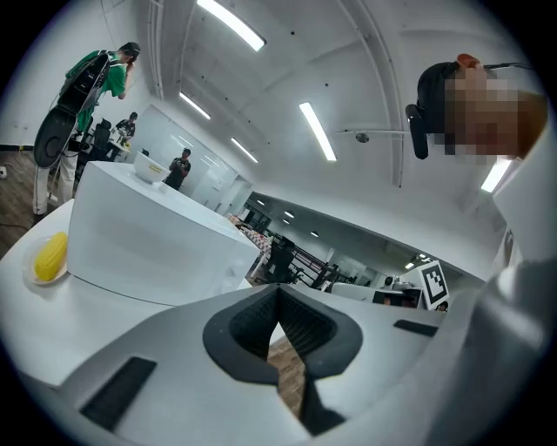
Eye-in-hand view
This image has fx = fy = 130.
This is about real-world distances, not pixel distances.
the spot at x=214, y=139–the spot at x=191, y=192 distance	2.2 m
the spot at x=206, y=161 z-depth	4.4 m
front-most of the spot at x=385, y=209, the spot at x=355, y=294	The spot at x=355, y=294
the spot at x=206, y=161–the spot at x=355, y=294 distance	5.5 m
depth reading for the spot at x=191, y=192	4.3 m
range to the spot at x=244, y=192	5.5 m
the spot at x=305, y=131 z distance from camera	3.1 m
the spot at x=214, y=139 distance from lens	4.3 m
